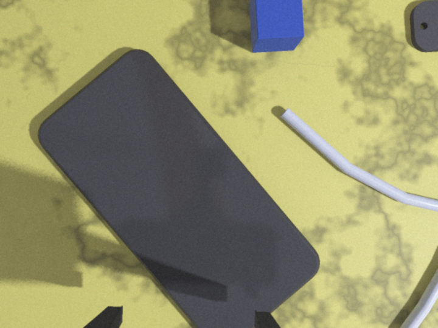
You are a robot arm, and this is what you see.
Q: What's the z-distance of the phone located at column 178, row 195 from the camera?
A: Approx. 17.5 cm
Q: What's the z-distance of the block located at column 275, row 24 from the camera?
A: Approx. 16.3 cm
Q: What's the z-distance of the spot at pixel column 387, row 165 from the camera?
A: Approx. 18.6 cm
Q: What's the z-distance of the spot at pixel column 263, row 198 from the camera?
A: Approx. 17.6 cm
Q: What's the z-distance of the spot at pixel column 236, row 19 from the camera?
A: Approx. 18.4 cm
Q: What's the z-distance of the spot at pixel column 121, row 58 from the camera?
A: Approx. 17.5 cm
